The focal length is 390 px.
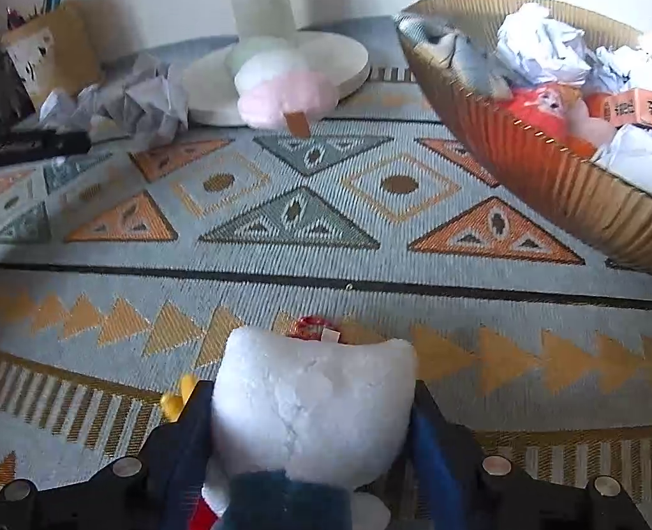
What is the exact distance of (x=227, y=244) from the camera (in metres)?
0.186

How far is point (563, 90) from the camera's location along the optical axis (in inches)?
6.58

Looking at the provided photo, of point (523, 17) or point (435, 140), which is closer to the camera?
point (523, 17)

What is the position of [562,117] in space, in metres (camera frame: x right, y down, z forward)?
(0.114, -0.072, 0.155)

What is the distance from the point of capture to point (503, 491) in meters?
0.066

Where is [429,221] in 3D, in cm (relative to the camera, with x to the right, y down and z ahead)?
(4.9, -2.1, 18.3)

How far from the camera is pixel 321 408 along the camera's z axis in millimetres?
96

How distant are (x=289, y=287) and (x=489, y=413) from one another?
0.095 meters

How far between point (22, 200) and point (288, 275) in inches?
9.78

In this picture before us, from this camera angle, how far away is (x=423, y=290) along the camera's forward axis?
0.523 feet

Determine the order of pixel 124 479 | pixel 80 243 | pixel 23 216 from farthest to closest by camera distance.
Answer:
pixel 23 216 → pixel 80 243 → pixel 124 479

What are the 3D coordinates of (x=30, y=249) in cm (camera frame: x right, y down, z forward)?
(-19.3, -1.3, 20.6)

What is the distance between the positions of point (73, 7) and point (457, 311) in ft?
1.516

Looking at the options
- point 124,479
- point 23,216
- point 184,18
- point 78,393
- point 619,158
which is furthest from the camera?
point 184,18

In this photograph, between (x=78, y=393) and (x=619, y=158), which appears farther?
(x=78, y=393)

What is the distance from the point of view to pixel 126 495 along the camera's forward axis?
63mm

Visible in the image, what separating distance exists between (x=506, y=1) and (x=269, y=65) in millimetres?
190

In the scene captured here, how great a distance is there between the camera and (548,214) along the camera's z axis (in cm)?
13.7

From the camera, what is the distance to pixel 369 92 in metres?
0.268

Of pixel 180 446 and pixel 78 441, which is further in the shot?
pixel 78 441

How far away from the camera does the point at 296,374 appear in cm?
10.1

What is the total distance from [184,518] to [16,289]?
0.196 metres

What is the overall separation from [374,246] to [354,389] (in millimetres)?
88
